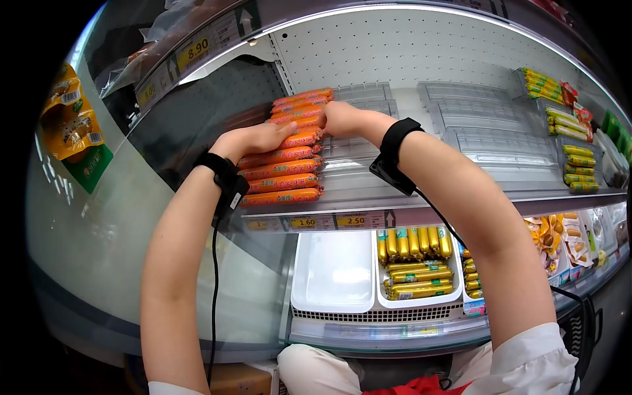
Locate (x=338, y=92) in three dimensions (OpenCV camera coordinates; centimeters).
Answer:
(0.9, -32.0, 47.8)

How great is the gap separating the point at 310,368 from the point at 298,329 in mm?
188

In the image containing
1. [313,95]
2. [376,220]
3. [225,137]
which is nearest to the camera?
[225,137]

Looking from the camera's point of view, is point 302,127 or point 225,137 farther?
point 302,127

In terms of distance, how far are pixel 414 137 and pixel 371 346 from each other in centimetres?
48.4

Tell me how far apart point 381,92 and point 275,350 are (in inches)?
27.76

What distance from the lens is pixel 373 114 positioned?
23.0 cm

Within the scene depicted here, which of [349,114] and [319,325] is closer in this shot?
[349,114]

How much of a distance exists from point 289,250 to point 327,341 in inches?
11.82

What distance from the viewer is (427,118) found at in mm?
425

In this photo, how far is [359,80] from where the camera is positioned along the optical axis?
53.2 cm

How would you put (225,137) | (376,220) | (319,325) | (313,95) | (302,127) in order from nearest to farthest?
(225,137) < (376,220) < (302,127) < (313,95) < (319,325)

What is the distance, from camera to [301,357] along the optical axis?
0.346m

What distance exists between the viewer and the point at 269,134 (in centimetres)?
28.4

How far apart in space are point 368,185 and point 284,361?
405 millimetres

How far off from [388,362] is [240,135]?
0.876m

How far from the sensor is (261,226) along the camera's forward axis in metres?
0.364

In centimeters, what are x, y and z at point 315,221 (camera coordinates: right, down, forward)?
(-3.2, 1.5, 33.4)

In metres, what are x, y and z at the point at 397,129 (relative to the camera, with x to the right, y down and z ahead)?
(0.069, -0.091, 0.204)

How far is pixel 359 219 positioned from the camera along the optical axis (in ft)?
1.039

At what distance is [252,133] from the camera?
9.98 inches

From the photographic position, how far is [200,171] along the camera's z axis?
0.626ft
